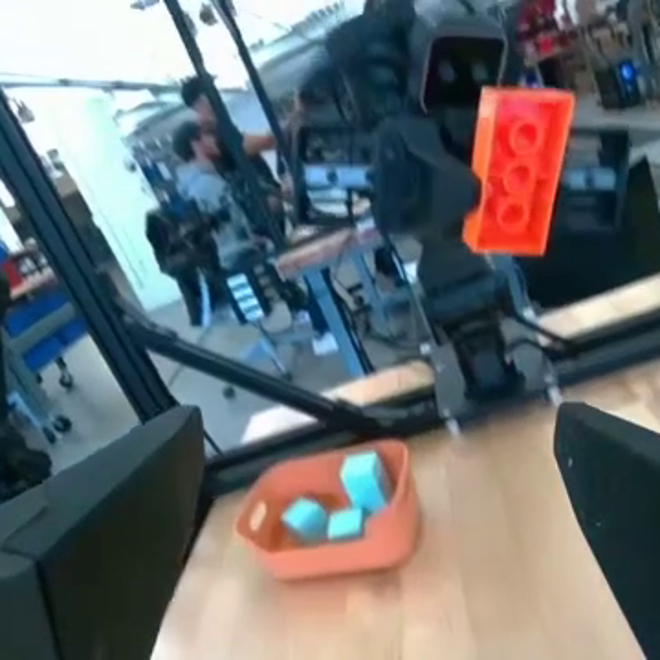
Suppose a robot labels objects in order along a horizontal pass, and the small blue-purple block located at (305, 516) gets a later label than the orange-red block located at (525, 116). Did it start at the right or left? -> right
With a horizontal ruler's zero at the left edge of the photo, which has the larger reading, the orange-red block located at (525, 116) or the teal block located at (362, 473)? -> the orange-red block
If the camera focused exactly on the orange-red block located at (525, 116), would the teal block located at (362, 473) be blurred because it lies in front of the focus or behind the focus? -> behind the focus
